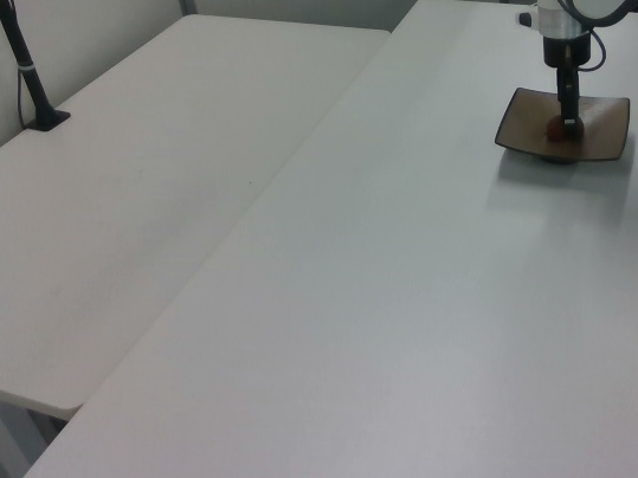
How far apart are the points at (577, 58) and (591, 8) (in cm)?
17.3
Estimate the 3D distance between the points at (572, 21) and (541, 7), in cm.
5.4
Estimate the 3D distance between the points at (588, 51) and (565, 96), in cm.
8.4
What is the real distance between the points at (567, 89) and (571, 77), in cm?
3.3
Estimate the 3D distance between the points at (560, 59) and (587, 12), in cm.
16.8
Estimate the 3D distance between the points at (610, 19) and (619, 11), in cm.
1.8
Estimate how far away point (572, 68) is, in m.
1.17
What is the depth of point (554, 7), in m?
1.12
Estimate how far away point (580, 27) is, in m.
1.13
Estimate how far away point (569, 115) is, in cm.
118.6
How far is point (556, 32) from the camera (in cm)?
113.6
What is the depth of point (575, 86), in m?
1.16
